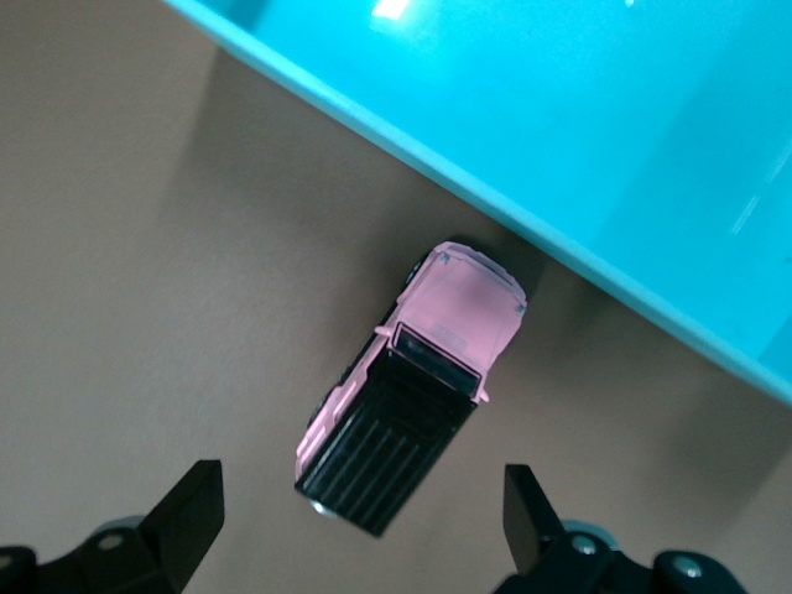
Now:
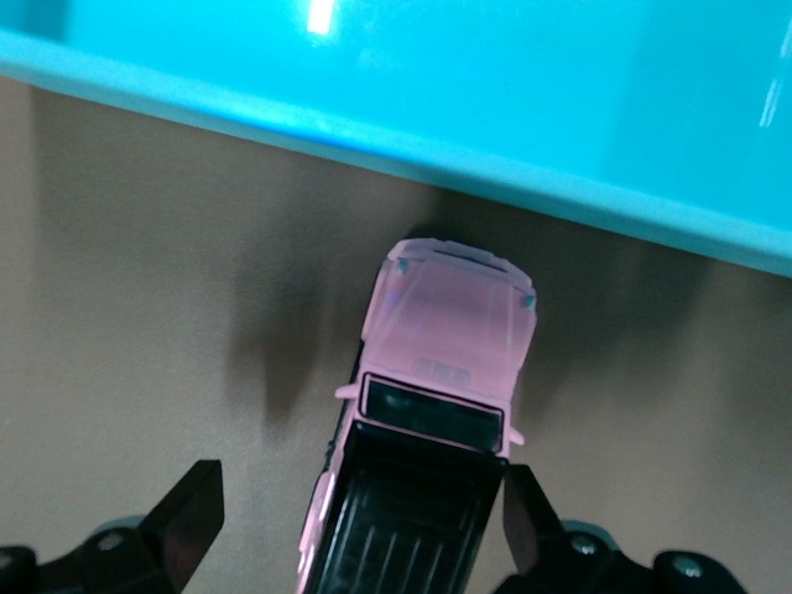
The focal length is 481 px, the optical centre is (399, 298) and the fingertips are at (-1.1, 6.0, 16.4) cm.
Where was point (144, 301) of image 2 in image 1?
[244, 224]
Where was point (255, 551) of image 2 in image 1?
[265, 432]
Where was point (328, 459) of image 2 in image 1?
[345, 376]
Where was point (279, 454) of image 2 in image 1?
[310, 362]
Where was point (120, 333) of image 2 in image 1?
[219, 242]
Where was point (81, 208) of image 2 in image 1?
[222, 143]
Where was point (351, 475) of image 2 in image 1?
[375, 382]
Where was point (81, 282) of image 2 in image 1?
[203, 197]
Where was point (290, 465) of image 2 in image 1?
[313, 371]
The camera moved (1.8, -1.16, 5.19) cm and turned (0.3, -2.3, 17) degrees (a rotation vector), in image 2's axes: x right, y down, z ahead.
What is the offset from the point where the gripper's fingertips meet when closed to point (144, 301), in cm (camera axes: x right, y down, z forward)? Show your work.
Same point in image 1: (244, 224)
Lens distortion: small
With the camera's turn undone = (244, 224) rotated by (-0.3, 2.3, -17) degrees = (251, 273)
Disparity in x = 251 − 144 = 107 px
Pixels from centre = 251 − 399 = -148 px
Depth = (focal length × move right − pixels from centre × move ahead) ÷ disparity = (481 × 1.8 − (-148) × 5.19) ÷ 107 = (865.8 − (-768.12)) ÷ 107 = 1633.92 ÷ 107 = 15.3 cm
Right of the camera = (x − centre x) × depth ÷ focal length = (144 − 399) × 15.3 ÷ 481 = -8.1 cm
Down from the camera = (y − centre y) × depth ÷ focal length = (301 − 298) × 15.3 ÷ 481 = 0.1 cm
From the fingertips = (right, down, depth) − fingertips = (-8.1, 0.1, 15.3) − (-1.1, 6.0, 16.4) = (-7.0, -5.9, -1.1) cm
Between the fingers? no
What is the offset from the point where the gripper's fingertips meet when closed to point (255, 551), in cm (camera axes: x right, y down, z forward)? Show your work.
Same point in image 1: (265, 432)
Lens distortion: small
With the camera's turn undone = (265, 432) rotated by (-0.3, 2.3, -17) degrees = (330, 464)
Disparity in y = 464 − 551 = -87 px
Pixels from centre = 464 − 298 = 166 px
Depth = (focal length × move down − pixels from centre × move ahead) ÷ disparity = (481 × (-1.16) − 166 × 5.19) ÷ (-87) = (-557.96 − 861.54) ÷ (-87) = -1419.5 ÷ (-87) = 16.3 cm
Right of the camera = (x − centre x) × depth ÷ focal length = (255 − 399) × 16.3 ÷ 481 = -4.9 cm
Down from the camera = (y − centre y) × depth ÷ focal length = (551 − 298) × 16.3 ÷ 481 = 8.6 cm
From the fingertips = (right, down, depth) − fingertips = (-4.9, 8.6, 16.3) − (-1.1, 6.0, 16.4) = (-3.8, 2.6, -0.1) cm
Between the fingers? no
